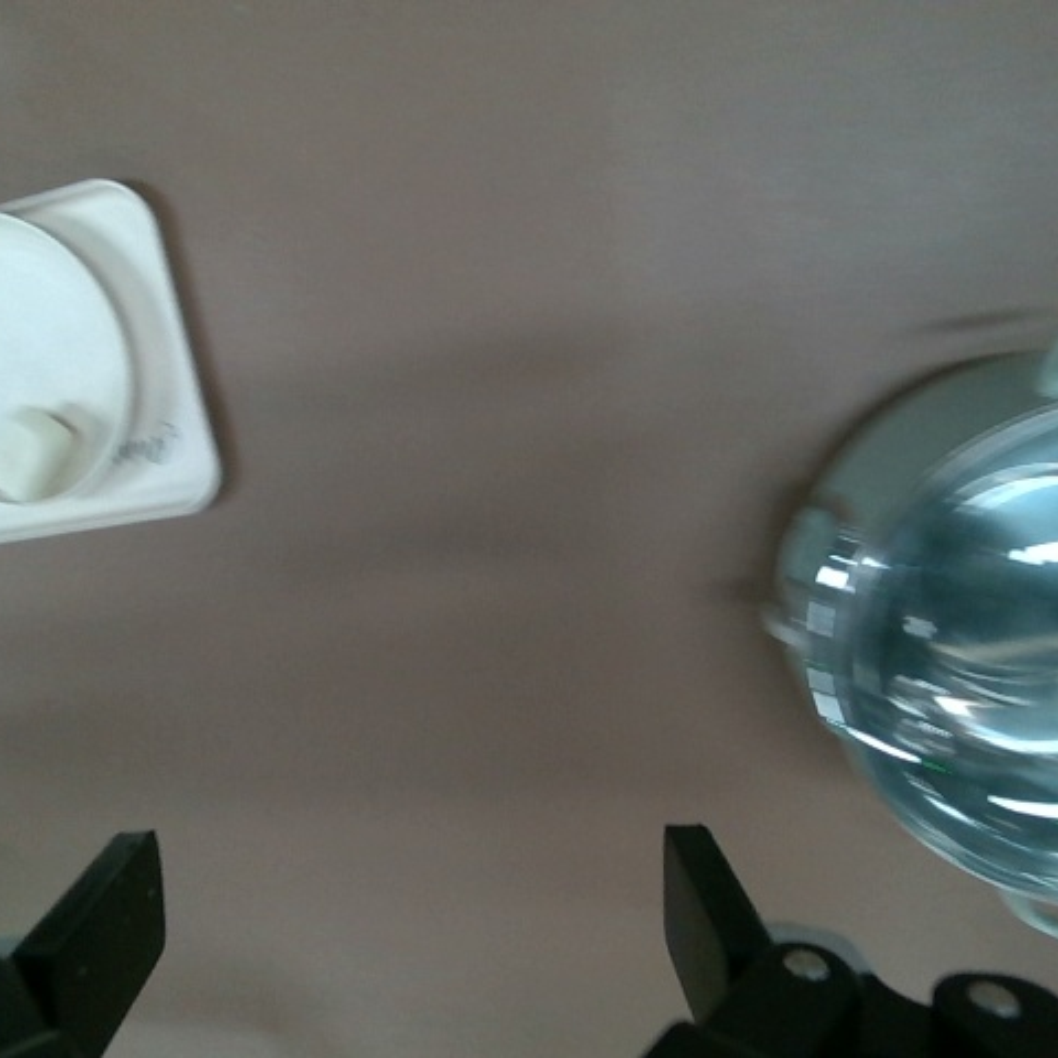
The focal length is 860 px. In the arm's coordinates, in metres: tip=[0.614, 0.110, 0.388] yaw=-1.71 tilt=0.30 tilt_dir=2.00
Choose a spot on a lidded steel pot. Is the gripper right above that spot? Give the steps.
Lidded steel pot: at (992, 662)
Spot straight below the gripper: (607, 461)
Error right in the image ~ 0.214 m
Error up in the image ~ -0.092 m
Image right, in the arm's axes = (cos(yaw), sin(yaw)) = (cos(-1.71), sin(-1.71)) = (-0.139, -0.990)
Image up, in the arm's axes = (-sin(yaw), cos(yaw)) = (0.990, -0.139)
Move = error right * image right + error up * image up = 0.214 * (-0.139, -0.990) + (-0.092) * (0.990, -0.139) = (-0.121, -0.199) m
Target = tip + move = (0.614, 0.110) + (-0.121, -0.199) = (0.493, -0.089) m
Distance to move = sqrt((-0.121)**2 + (-0.199)**2) = 0.233 m
Lined up (within 0.02 m)? 0.233 >= 0.02, so no
